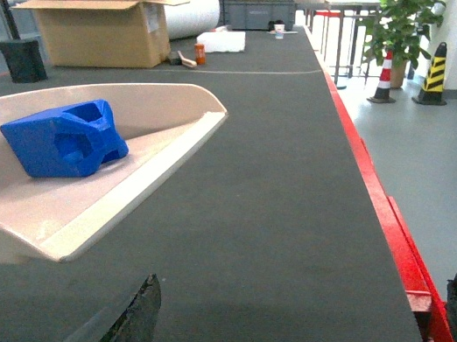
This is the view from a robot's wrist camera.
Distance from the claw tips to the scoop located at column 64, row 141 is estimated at 23.9 cm.
